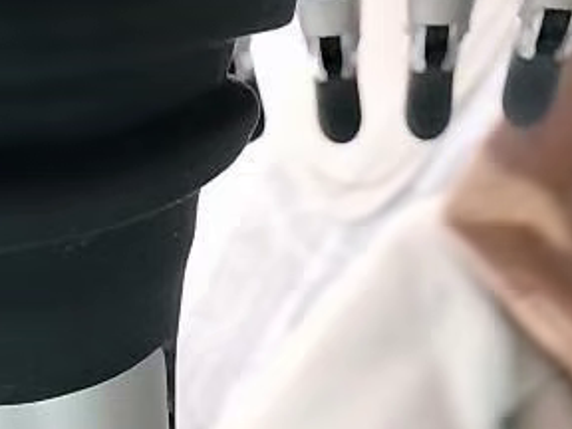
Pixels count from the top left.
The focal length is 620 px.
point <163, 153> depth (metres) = 0.06
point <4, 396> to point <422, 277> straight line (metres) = 0.45
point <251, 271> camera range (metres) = 1.21
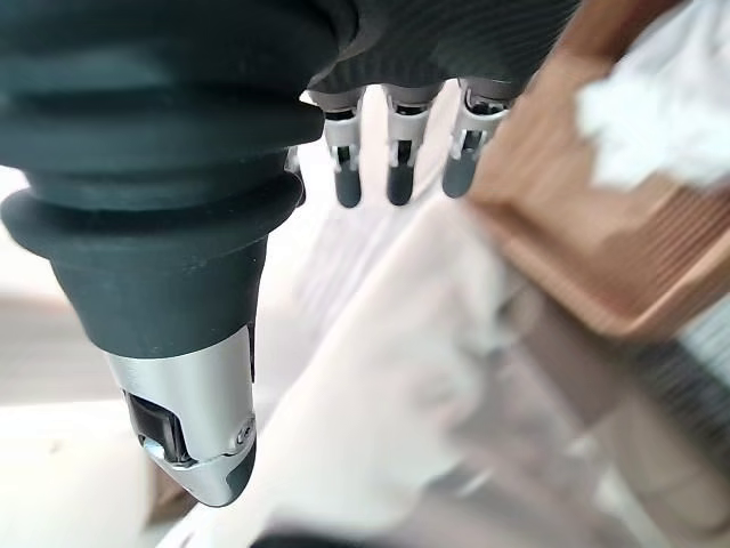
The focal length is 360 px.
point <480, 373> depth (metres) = 0.41
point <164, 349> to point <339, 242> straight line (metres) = 1.14
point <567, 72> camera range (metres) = 0.44
